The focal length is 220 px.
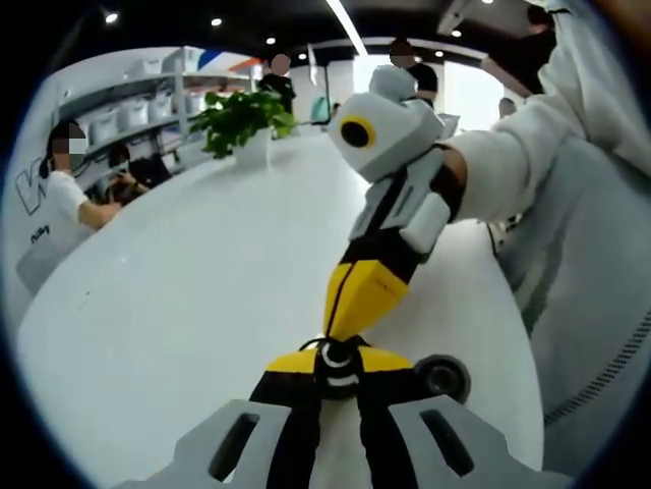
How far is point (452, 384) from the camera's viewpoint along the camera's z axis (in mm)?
91

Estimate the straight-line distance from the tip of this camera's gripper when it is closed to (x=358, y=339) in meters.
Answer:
0.016

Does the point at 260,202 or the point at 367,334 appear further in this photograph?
the point at 260,202

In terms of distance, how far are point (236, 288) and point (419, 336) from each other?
170 mm

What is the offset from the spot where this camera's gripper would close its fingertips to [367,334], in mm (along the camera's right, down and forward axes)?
(23, 5, 34)

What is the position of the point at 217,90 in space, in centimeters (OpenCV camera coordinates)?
(-166.8, -229.7, 217.5)

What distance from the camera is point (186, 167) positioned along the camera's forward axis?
0.944 m

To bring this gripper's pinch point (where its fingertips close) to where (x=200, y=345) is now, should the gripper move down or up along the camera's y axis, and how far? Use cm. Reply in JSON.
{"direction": "down", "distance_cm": 2.1}

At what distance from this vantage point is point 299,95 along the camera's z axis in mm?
3959

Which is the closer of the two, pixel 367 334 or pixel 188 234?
pixel 367 334

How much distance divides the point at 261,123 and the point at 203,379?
0.684 meters

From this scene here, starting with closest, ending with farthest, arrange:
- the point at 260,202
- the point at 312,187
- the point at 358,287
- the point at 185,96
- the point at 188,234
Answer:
the point at 358,287 < the point at 188,234 < the point at 260,202 < the point at 312,187 < the point at 185,96

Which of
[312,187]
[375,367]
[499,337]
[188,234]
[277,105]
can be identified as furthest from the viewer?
[277,105]

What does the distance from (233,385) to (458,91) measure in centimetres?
551.3

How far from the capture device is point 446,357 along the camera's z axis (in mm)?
108

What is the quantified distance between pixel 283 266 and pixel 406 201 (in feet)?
0.479

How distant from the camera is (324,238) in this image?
0.260 metres

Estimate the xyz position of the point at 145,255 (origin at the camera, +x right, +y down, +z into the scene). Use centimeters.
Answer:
(-30.9, 1.1, 26.0)

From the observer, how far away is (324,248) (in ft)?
0.800

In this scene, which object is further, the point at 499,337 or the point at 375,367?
the point at 499,337

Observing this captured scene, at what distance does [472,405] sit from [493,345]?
5.5 centimetres

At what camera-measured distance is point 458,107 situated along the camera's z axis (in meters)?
3.417

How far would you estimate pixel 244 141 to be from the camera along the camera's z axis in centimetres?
58.0

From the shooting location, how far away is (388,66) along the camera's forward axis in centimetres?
11.0

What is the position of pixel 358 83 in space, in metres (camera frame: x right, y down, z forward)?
(0.590, -3.691, 3.770)

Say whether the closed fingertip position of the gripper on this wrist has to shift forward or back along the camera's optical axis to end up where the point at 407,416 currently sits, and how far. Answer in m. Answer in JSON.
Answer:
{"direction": "back", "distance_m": 0.068}

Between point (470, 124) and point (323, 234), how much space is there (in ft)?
16.988
